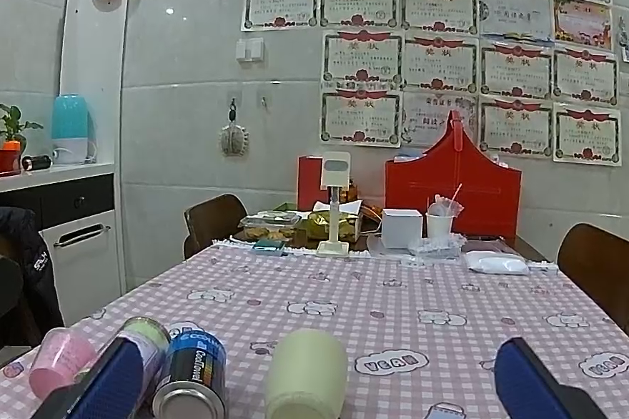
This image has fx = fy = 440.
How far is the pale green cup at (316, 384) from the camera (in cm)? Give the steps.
Real size ≈ 7.3 cm
Edges: (266, 377), (346, 389)
Size in pixels = √((346 − 266)² + (389 − 377)²) = 81 px
Depth = focal length × real size ÷ size in pixels = 440 × 7.3 ÷ 81 = 39.7 cm
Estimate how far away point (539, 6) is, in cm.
129.0
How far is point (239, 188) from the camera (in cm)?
160.3
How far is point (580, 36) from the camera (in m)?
1.28
